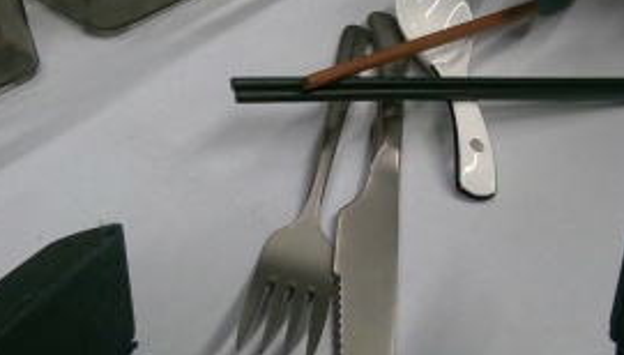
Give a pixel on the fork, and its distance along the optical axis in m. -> x=293, y=268, 0.152 m
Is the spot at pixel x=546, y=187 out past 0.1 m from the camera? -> Yes.
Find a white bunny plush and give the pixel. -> Not in the image.
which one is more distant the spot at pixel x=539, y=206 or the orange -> Not in the image.
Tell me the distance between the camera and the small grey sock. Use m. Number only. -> No small grey sock visible.
